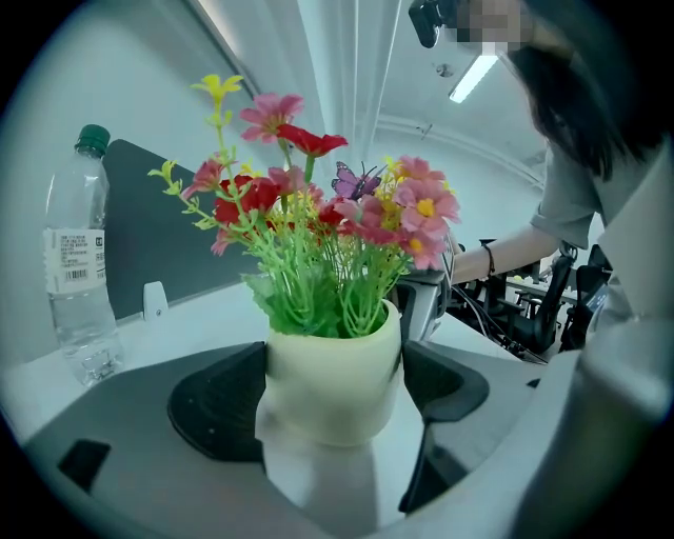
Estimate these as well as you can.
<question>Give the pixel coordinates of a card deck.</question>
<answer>I don't see any card deck in this image.</answer>
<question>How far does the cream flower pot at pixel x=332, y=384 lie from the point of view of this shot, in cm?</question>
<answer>6 cm</answer>
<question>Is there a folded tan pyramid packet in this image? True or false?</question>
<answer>False</answer>
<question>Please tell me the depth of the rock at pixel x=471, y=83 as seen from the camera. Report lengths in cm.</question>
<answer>I can't spot any rock.</answer>
